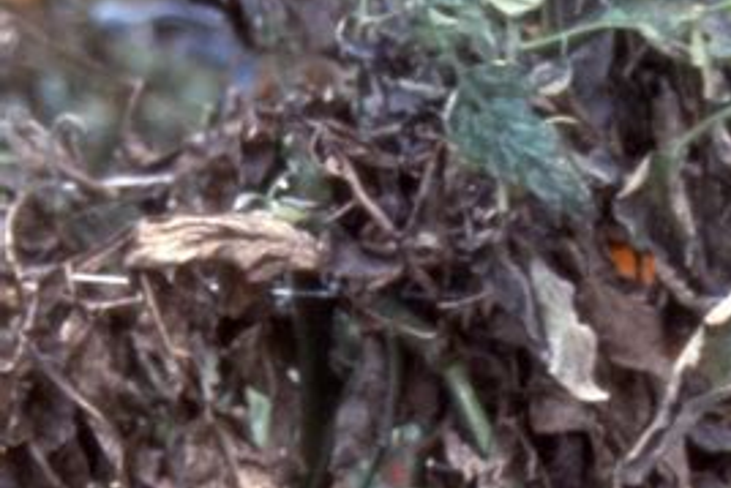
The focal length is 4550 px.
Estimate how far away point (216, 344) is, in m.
1.673
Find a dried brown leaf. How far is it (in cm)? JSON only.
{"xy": [227, 246], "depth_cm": 161.0}
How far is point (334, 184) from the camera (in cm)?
167.0
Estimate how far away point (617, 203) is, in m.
1.639
